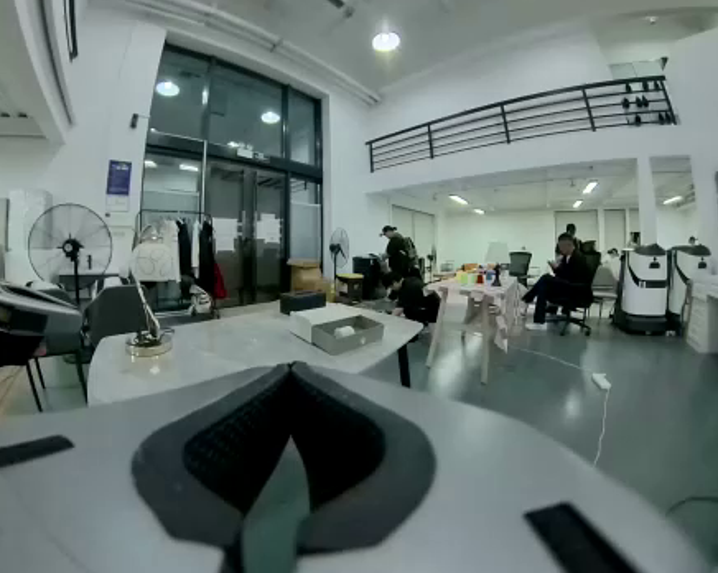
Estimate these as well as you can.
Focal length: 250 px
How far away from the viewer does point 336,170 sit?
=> 477.3 cm
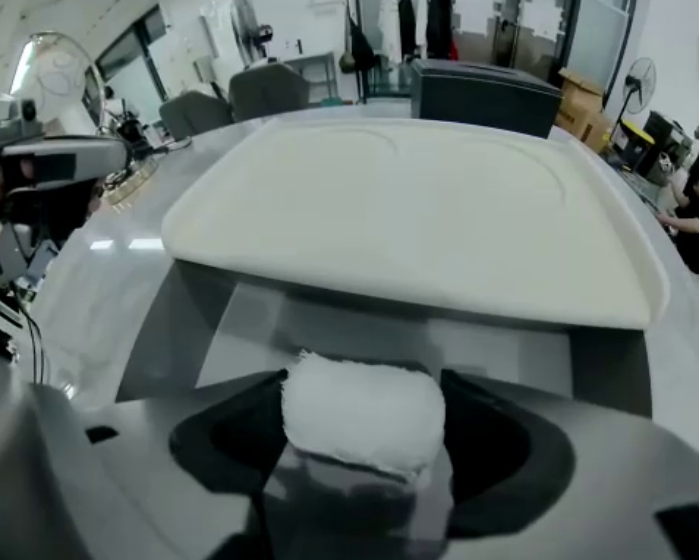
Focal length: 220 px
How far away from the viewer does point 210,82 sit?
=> 92.9 cm
